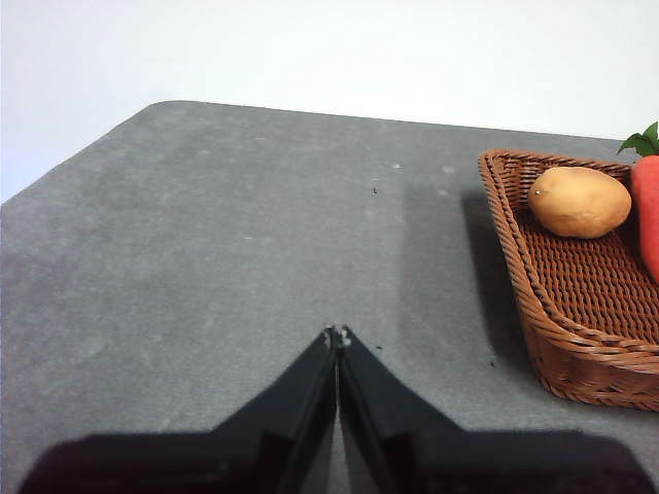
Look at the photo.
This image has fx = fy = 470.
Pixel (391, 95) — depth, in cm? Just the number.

70.3

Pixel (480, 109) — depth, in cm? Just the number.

70.7

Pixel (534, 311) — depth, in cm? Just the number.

26.7

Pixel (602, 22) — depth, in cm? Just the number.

63.6

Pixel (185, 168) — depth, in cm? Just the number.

51.5

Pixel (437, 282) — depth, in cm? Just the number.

36.8

